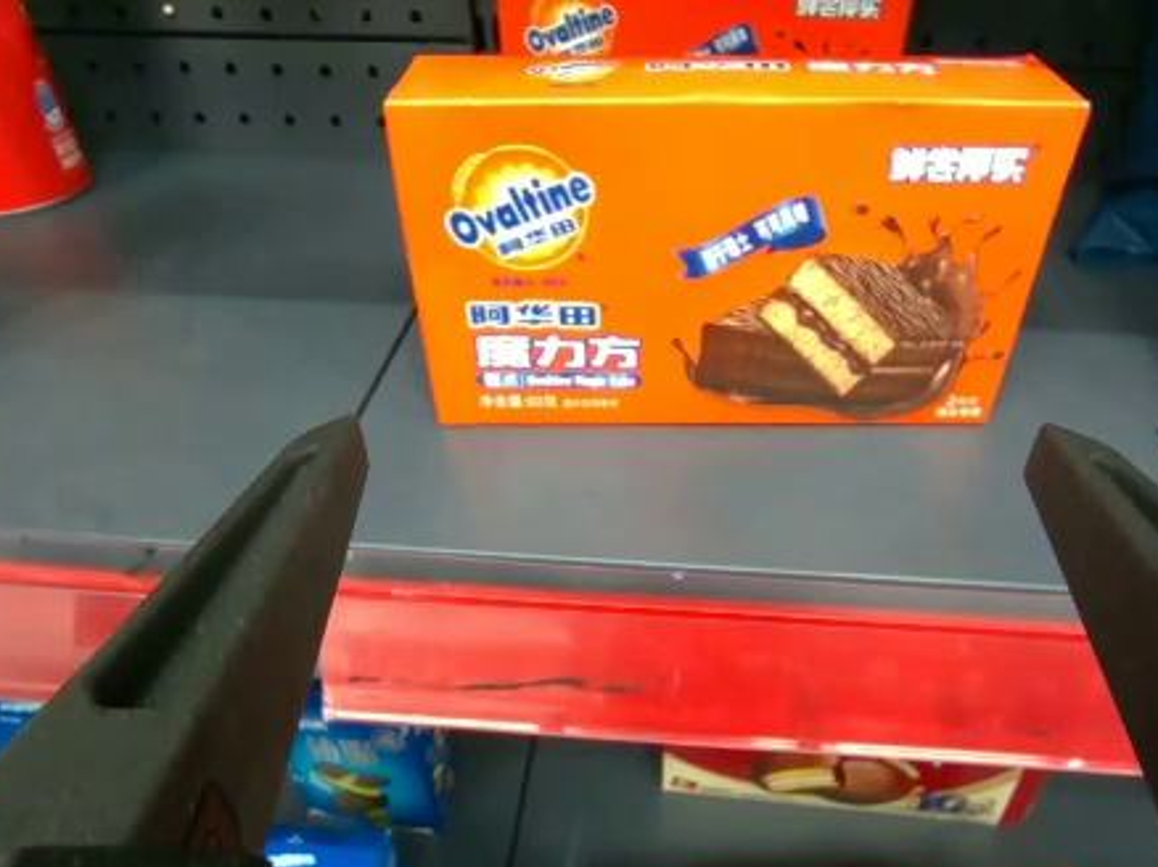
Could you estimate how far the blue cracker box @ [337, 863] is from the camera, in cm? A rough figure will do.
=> 49 cm from the camera.
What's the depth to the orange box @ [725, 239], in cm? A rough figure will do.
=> Looks like 25 cm.
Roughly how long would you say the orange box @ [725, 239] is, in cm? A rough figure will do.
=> It's 19 cm long.
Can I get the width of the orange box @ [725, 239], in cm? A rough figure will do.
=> Something like 11 cm.
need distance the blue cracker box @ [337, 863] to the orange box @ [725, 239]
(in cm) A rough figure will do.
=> Approximately 42 cm.
